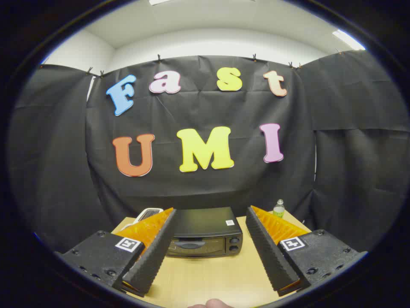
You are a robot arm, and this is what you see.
> Report the point-to-point distance between the point at <190, 128> and the closed black toaster oven seen at <205, 233>.
68.2cm
> quick check: the point at <298, 123> or the closed black toaster oven seen at <205, 233> closer to cam?
the closed black toaster oven seen at <205, 233>
> Is the point at <173, 199> in excess of 100cm from the lens?
no
> Along the viewing direction, how far away is the point at <192, 193>?
81.5cm
> From this vantage point, how far off is the point at <317, 164>?
84.6cm
